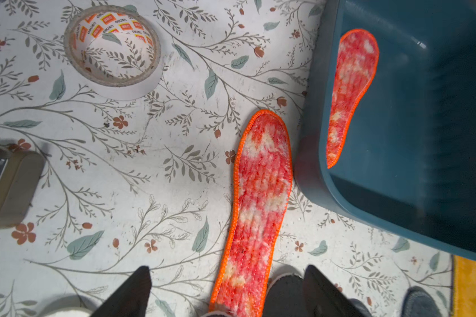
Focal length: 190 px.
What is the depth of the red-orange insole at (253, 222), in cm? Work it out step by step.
Actual size ≈ 5.5 cm
Edges: (232, 219), (280, 227)
Apparent size = √((280 − 232)² + (227 − 219)²) = 49 px
Distance = focal length × actual size / apparent size = 190 × 5.5 / 49 = 21.3 cm
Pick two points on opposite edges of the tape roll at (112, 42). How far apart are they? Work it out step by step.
Actual size ≈ 8.7 cm
Edges: (83, 76), (150, 24)
Apparent size = √((150 − 83)² + (76 − 24)²) = 85 px
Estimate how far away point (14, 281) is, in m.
0.161
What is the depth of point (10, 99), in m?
0.184
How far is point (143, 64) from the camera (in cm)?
22.1
